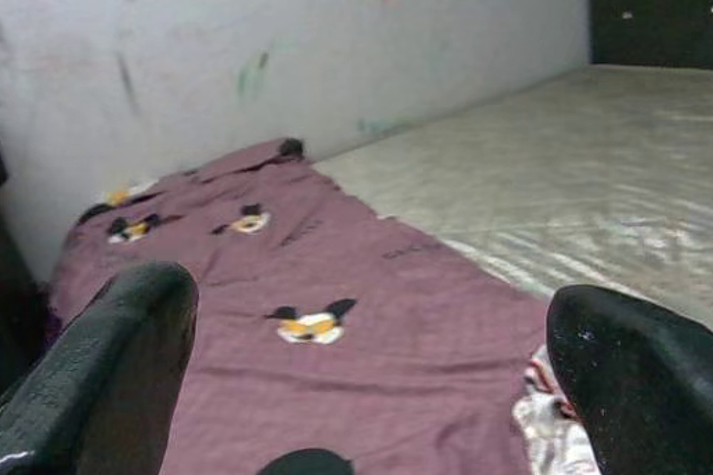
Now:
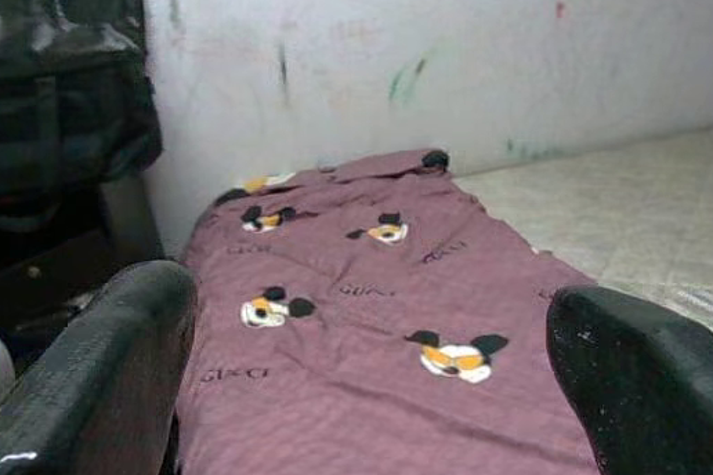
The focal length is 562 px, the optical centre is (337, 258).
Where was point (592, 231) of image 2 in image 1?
[433, 193]
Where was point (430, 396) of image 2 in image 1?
[288, 363]
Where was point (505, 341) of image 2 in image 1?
[354, 302]
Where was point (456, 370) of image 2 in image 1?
[311, 336]
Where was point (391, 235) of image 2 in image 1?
[253, 225]
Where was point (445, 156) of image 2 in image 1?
[298, 143]
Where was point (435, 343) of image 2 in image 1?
[293, 315]
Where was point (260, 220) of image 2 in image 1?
[126, 230]
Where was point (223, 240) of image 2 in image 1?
[90, 257]
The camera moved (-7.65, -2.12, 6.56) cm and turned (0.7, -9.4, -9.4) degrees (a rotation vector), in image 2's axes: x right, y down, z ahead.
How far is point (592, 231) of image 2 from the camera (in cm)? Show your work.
In image 1: (433, 193)
Lens distortion: small
Corrected for the turn = (433, 193) rotated by (-0.7, 9.4, 9.4) degrees = (540, 222)
Parallax in x = 540 − 592 = -52 px
Pixels from centre = 540 − 337 = 203 px
Depth = (focal length × move right − pixels from centre × move ahead) ÷ parallax = (562 × (-7.65) − 203 × 6.56) ÷ (-52) = (-4299.3 − 1331.68) ÷ (-52) = -5630.98 ÷ (-52) = 108.3 cm
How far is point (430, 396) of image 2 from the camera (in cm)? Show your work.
In image 1: (288, 363)
Lens distortion: small
Corrected for the turn = (288, 363) rotated by (-0.7, 9.4, 9.4) degrees = (363, 368)
Parallax in x = 363 − 430 = -67 px
Pixels from centre = 363 − 337 = 26 px
Depth = (focal length × move right − pixels from centre × move ahead) ÷ parallax = (562 × (-7.65) − 26 × 6.56) ÷ (-67) = (-4299.3 − 170.56) ÷ (-67) = -4469.86 ÷ (-67) = 66.7 cm
